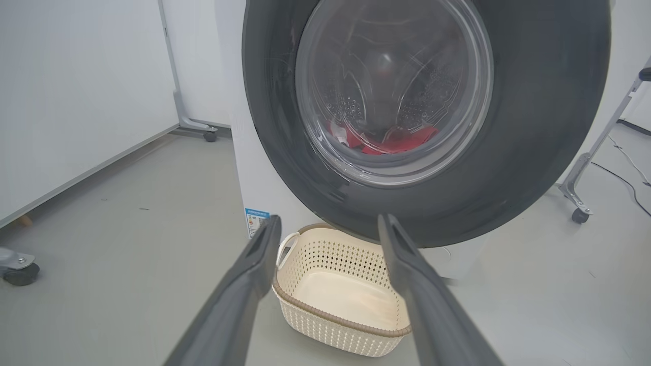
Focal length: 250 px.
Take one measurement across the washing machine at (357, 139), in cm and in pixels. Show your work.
Real span ≈ 48.7 cm
Opposite edges: (233, 139), (583, 139)
Span in pixels = 583 - 233 = 350 px
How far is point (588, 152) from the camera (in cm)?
84.5
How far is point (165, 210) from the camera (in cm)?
64.0
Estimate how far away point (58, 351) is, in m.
0.362
